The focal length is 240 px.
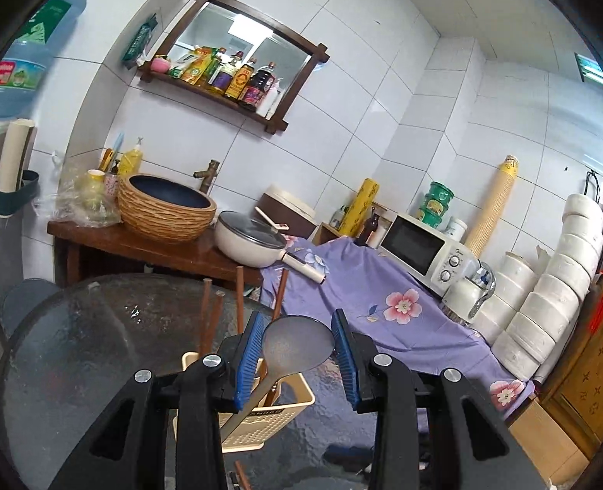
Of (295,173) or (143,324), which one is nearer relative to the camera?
(143,324)

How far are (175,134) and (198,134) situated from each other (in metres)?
0.108

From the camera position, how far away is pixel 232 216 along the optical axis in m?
0.892

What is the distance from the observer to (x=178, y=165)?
0.945 meters

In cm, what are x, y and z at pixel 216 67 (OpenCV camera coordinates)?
(-35.6, -76.4, 75.8)

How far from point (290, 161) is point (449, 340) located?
111.2 cm

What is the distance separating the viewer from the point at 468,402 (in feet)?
0.155

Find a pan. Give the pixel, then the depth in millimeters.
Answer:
(252, 242), 789 millimeters

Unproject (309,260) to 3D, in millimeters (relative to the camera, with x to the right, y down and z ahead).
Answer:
(30, 60, 934)

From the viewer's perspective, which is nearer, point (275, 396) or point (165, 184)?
point (275, 396)

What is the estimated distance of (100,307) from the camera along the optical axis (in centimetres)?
33.5

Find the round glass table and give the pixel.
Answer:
[86,343]

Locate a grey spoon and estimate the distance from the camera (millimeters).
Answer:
[299, 348], 115 millimeters

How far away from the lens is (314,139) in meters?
1.209

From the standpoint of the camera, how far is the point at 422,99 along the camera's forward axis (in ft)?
4.172

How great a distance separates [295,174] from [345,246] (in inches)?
18.62

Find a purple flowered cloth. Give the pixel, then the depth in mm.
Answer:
(376, 288), 1020 mm

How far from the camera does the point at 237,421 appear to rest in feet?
0.324

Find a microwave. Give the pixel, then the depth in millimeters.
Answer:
[422,246], 1020 millimeters

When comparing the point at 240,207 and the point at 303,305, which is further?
the point at 240,207

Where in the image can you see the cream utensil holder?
(276, 420)

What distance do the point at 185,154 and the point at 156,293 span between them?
72.9 centimetres

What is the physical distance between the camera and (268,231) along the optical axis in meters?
0.945
